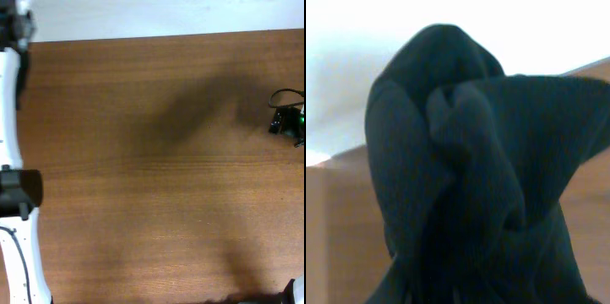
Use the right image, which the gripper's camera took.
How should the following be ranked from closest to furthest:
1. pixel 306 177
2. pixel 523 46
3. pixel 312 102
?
pixel 523 46, pixel 312 102, pixel 306 177

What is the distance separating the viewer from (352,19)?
0.226m

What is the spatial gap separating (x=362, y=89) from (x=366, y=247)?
0.302 meters

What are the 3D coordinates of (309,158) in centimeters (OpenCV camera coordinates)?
(-32.1, 1.4, 56.6)

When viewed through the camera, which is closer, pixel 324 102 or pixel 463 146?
pixel 463 146

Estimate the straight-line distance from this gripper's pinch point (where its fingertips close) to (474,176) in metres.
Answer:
0.032

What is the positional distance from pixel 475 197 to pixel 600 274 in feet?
0.950

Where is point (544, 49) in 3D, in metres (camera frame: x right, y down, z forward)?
(0.093, -0.111, 0.303)

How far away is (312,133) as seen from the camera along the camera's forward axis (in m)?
0.461

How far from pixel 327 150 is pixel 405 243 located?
546mm

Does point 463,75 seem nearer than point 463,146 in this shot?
No

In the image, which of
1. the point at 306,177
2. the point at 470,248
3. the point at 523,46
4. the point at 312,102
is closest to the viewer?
the point at 470,248

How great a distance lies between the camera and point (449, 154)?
83 millimetres

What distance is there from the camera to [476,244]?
0.077 meters

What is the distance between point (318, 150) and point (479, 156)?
21.79 inches

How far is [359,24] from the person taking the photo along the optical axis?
23.3 cm

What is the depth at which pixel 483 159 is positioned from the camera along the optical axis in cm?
8.3

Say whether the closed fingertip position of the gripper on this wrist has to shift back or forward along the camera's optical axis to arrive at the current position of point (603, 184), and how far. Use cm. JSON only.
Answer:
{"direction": "forward", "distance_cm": 21.8}

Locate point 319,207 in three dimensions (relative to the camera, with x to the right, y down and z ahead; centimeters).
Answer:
(-29.5, 11.7, 56.0)

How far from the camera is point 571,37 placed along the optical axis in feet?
0.949

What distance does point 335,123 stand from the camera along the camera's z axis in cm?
43.2

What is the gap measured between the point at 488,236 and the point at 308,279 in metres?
0.575

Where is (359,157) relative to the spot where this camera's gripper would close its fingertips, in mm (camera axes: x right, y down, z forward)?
(-192, -23, 448)

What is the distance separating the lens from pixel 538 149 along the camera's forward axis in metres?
0.098

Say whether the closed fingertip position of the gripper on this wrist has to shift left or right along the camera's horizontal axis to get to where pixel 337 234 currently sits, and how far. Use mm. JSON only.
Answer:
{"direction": "left", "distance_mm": 240}

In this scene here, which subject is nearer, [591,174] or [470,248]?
[470,248]

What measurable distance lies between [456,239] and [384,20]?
0.714 ft
